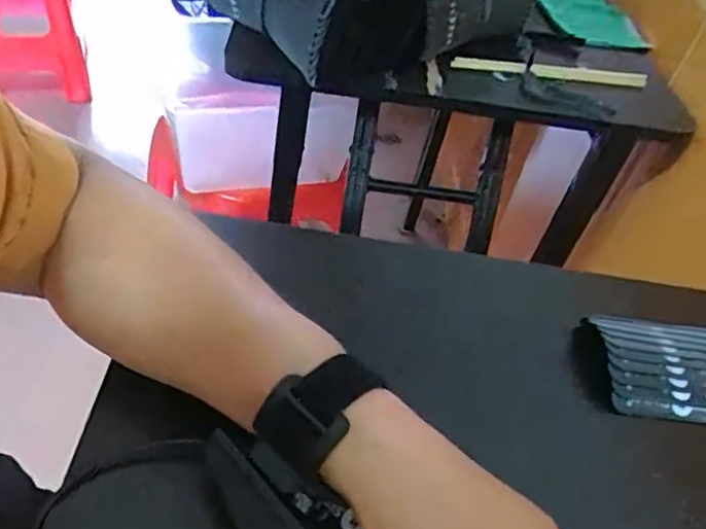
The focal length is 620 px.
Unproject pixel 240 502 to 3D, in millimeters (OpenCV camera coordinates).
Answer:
(-55, 117, 294)

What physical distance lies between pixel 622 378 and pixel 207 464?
0.819ft

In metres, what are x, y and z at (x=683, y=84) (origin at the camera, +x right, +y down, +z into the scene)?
(0.352, -0.190, 0.722)

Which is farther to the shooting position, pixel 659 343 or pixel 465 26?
pixel 465 26

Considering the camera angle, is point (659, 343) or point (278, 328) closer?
point (278, 328)

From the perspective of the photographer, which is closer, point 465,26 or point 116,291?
point 116,291

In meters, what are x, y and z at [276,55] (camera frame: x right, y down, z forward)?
(-0.080, -0.213, 0.654)

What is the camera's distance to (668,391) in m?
0.386

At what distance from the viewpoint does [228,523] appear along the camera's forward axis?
0.967ft

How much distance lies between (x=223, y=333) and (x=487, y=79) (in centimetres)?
49.6

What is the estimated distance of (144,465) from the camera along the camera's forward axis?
306mm

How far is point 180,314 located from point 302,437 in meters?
0.085

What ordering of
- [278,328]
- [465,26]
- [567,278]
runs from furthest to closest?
[465,26]
[567,278]
[278,328]

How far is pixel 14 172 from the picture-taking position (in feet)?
0.899

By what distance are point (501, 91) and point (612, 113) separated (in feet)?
0.356

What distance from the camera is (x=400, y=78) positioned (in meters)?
0.628

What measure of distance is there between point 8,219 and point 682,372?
1.257 feet

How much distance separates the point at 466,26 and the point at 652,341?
1.432ft

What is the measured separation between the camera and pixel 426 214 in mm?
807

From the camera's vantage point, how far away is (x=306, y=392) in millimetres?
249

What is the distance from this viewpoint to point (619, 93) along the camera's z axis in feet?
2.326

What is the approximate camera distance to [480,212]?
0.794m

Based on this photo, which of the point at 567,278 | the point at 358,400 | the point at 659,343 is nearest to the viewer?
the point at 358,400
